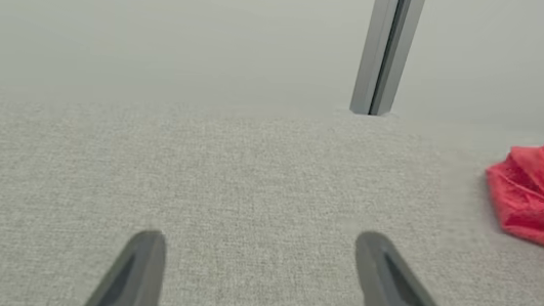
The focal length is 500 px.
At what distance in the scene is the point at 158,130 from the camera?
36.1 cm

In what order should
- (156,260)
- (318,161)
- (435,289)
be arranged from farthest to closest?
1. (318,161)
2. (435,289)
3. (156,260)

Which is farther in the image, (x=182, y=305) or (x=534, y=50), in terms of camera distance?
(x=534, y=50)

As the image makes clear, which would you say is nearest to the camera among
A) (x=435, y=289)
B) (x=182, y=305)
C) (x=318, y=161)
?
(x=182, y=305)

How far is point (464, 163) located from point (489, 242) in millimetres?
95

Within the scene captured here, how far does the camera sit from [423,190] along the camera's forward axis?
1.035 ft

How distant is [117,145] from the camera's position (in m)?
0.331

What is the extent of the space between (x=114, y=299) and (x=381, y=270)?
0.155 feet

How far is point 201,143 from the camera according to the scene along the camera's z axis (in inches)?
13.67

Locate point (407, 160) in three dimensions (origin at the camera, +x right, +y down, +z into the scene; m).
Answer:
(0.095, 0.005, 0.352)

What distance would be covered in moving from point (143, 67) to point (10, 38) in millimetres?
175

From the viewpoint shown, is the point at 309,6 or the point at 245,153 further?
the point at 309,6

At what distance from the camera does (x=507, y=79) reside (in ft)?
2.423

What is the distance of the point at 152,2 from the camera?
0.664m

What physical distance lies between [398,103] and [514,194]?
0.471 metres

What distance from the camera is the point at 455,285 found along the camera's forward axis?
24.0 cm

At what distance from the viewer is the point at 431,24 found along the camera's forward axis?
0.699m

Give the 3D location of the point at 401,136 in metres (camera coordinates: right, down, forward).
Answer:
(0.099, -0.013, 0.389)

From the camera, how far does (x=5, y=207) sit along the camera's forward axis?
0.256 meters

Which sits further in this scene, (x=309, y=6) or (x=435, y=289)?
(x=309, y=6)

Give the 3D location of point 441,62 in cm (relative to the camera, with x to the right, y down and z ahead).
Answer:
(23.9, -12.7, 72.6)

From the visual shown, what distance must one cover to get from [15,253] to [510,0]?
2.225ft

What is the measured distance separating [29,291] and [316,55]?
1.831 feet
